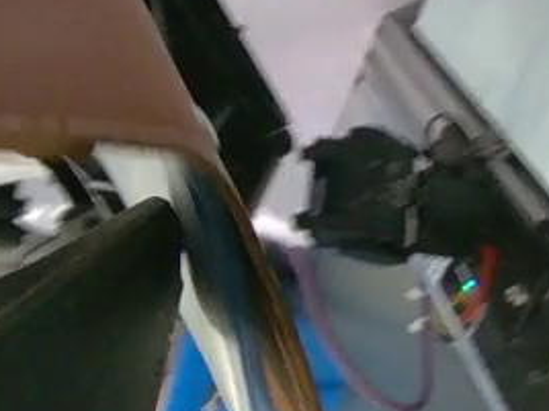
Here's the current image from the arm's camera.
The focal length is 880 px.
viewer distance to pixel [410, 76] - 32.4 inches
pixel [46, 260] depth value - 4.7 inches
pixel [142, 328] distance to camera - 5.4 inches
farther from lens, pixel [392, 105] or pixel [400, 187] - Pixel [392, 105]
pixel [357, 23] observed depth - 35.5 inches
measured depth of pixel [359, 43] - 36.1 inches
pixel [400, 187] distance from pixel [357, 23] - 13.8 inches
